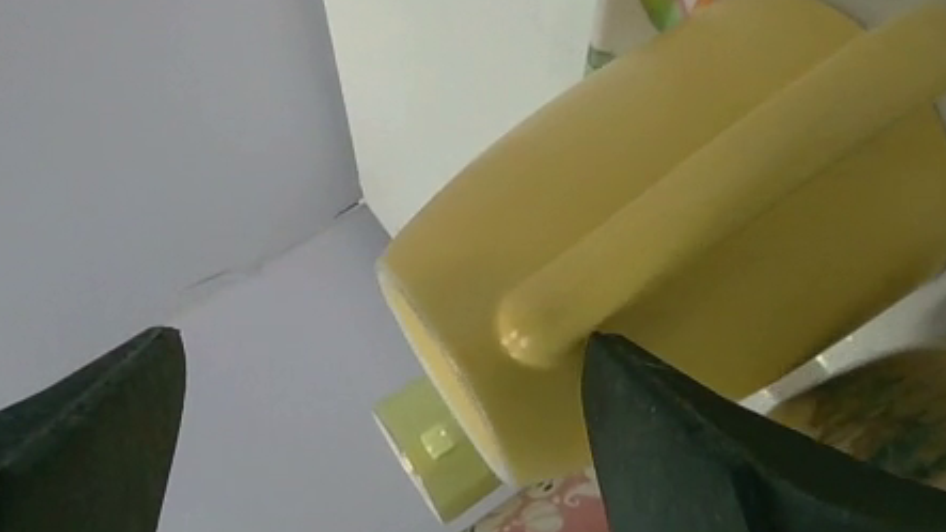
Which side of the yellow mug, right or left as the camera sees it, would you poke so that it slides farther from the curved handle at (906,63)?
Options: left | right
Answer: right
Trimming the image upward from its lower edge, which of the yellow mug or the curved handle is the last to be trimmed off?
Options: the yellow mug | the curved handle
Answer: the curved handle
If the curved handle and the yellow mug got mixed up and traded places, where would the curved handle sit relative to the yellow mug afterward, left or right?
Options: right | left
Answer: left
